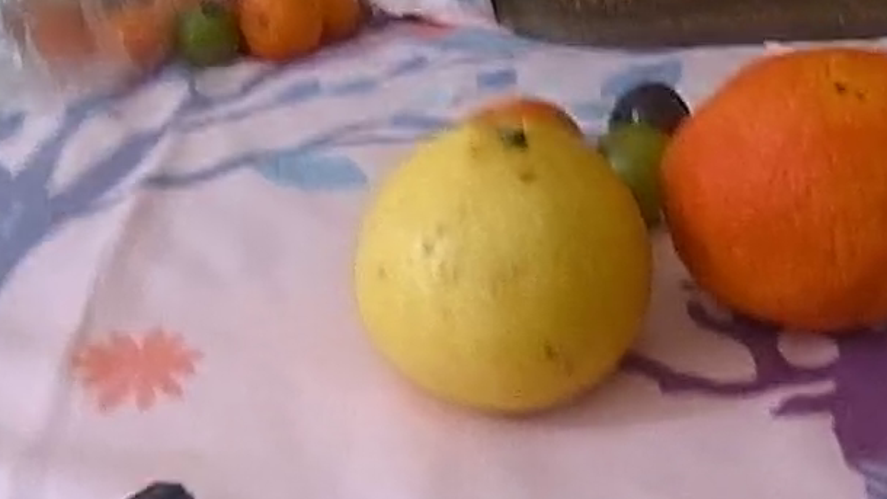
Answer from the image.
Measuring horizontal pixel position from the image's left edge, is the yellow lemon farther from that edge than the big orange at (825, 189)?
no

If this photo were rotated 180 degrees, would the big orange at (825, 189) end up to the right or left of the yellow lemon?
left

